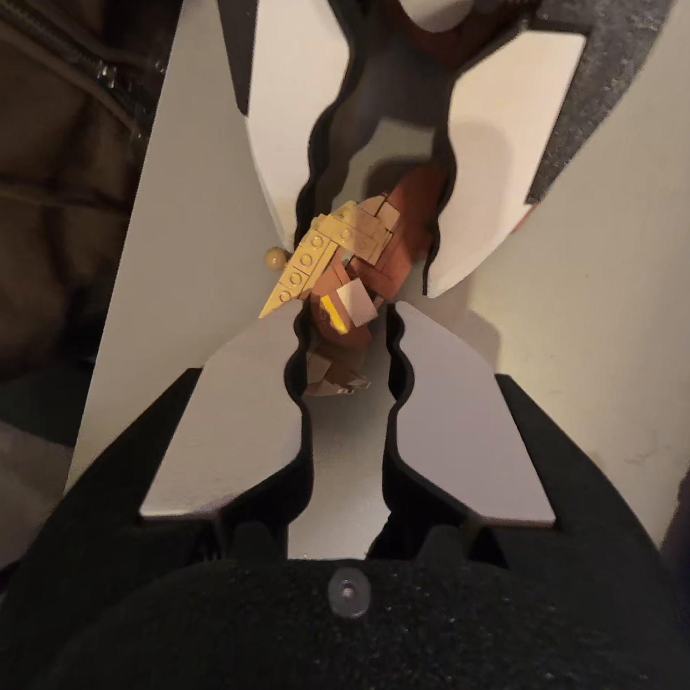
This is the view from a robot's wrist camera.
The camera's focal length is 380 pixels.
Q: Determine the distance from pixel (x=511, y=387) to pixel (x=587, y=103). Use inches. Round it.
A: 3 in.
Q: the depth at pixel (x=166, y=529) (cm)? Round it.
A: 6 cm.
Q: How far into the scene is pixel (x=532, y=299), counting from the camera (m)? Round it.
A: 0.16 m.
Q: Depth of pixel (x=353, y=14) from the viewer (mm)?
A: 96 mm.
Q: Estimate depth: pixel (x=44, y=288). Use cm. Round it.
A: 21 cm.
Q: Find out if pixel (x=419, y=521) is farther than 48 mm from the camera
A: Yes.
